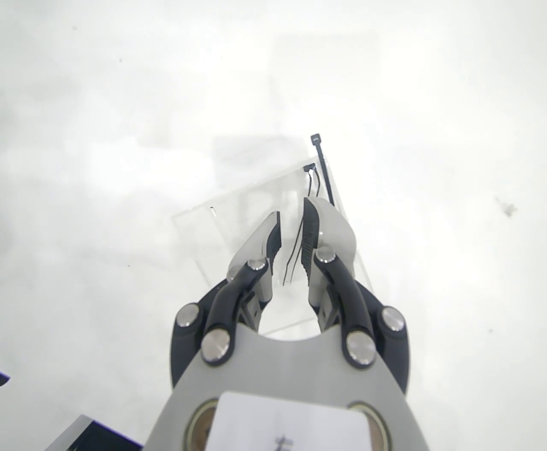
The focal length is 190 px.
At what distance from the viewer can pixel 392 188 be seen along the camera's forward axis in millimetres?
141

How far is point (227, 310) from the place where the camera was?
6.7cm

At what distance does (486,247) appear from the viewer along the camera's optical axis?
147 mm

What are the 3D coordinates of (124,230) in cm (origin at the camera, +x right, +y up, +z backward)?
(-13.5, -1.6, -15.6)

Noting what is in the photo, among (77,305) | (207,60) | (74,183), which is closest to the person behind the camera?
(207,60)

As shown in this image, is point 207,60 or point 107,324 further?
point 107,324

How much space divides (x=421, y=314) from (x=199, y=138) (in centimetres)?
22.9

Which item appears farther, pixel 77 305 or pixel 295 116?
pixel 77 305

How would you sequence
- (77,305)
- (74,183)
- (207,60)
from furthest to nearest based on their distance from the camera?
1. (77,305)
2. (74,183)
3. (207,60)

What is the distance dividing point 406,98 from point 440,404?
275 mm

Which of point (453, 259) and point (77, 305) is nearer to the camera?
point (453, 259)

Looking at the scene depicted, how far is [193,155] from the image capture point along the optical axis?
0.140m

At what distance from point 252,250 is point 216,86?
11.6 cm

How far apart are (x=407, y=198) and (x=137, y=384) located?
0.308 m

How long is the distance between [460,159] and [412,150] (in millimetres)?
34

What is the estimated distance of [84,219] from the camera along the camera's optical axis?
154mm

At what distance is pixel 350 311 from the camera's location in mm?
66

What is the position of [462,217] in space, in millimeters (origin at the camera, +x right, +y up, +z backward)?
(130, -5, -143)

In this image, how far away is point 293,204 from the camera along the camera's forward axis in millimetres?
146

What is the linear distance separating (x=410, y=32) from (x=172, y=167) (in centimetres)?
18.4

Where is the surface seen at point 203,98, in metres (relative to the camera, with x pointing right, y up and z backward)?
(-0.060, 0.079, -0.132)

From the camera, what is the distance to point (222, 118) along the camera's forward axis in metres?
0.134

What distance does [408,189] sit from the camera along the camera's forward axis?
5.53 inches
